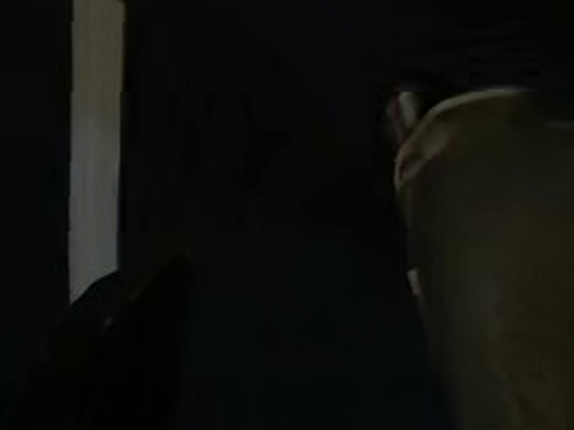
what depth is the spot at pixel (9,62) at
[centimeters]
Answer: 56.5 centimeters
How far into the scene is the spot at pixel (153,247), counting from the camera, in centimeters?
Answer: 57.7 centimeters
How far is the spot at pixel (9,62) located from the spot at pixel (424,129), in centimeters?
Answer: 35.2 centimeters
